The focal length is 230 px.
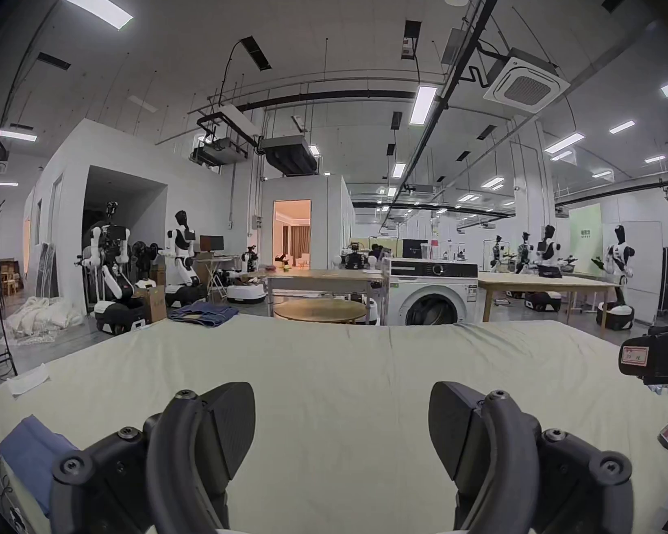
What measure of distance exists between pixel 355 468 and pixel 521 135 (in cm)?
817.0

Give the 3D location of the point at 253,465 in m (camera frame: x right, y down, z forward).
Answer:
(-0.119, 0.284, 0.239)

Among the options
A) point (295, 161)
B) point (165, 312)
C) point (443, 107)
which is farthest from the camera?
point (295, 161)

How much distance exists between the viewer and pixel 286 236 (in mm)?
7031

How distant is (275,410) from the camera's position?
38.2cm

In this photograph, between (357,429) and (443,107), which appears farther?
(443,107)

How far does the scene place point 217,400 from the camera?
8.1 cm

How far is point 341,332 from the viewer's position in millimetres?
875

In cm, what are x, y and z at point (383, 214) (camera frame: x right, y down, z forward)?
(181.4, -193.4, 827.3)

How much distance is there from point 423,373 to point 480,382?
0.152 metres

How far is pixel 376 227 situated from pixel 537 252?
5.722 metres

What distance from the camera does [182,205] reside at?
14.299 feet

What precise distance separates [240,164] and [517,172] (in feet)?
26.174

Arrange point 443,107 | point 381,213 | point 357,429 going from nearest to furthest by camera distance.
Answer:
point 357,429 → point 443,107 → point 381,213

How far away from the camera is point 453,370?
20.65 inches

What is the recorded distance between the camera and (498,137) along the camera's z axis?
581.3 centimetres

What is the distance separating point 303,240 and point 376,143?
481.6cm

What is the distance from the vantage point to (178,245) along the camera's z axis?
3.116 meters

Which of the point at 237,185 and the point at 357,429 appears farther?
the point at 237,185

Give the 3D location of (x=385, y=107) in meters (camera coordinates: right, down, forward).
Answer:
(1.492, -4.763, 5.735)

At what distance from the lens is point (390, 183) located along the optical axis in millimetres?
8477

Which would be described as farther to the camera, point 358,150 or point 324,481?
point 358,150

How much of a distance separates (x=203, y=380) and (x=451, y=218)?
8.778 m
